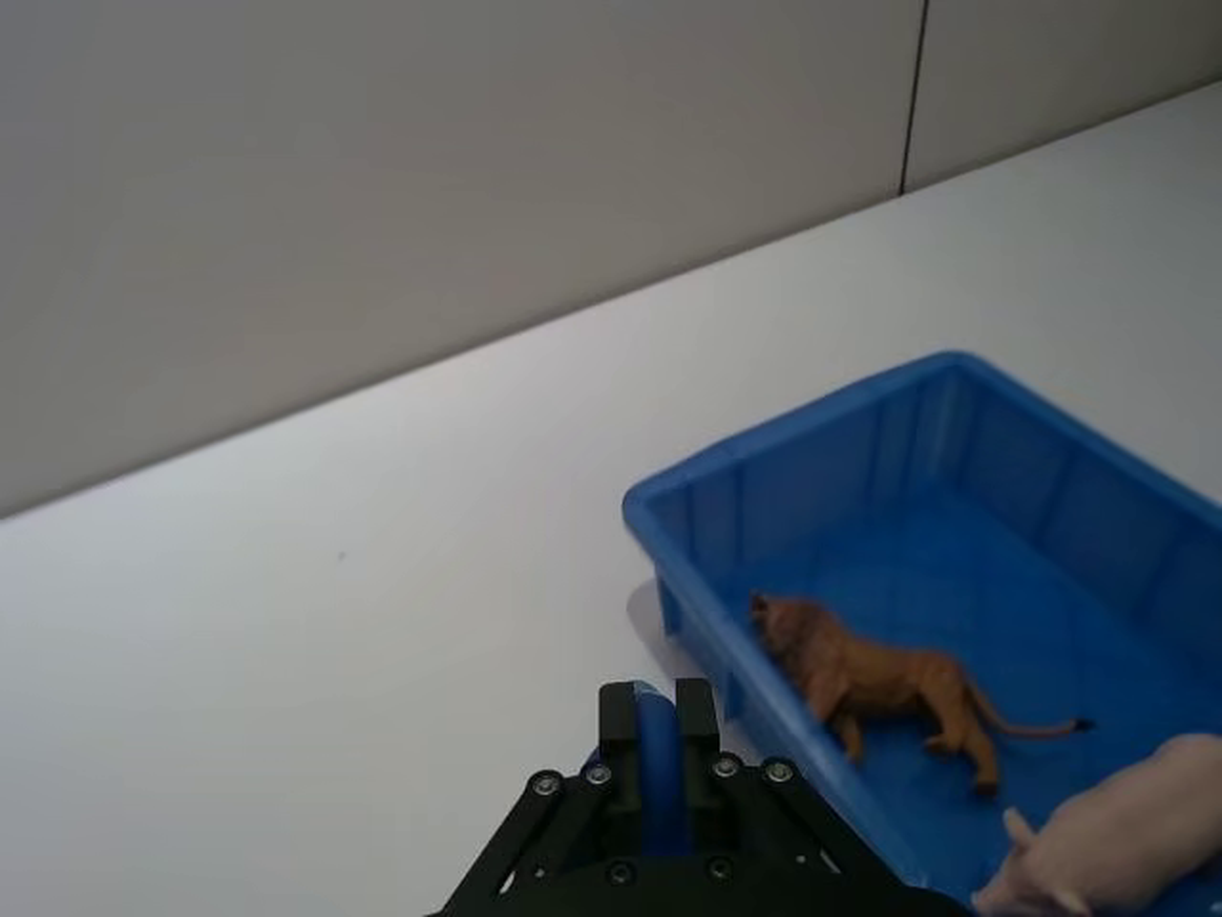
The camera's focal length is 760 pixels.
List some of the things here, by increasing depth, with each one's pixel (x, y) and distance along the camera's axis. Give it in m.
1. pink pig figurine: [1116, 845], 0.200 m
2. brown lion figurine: [844, 679], 0.265 m
3. blue plastic bin: [938, 499], 0.361 m

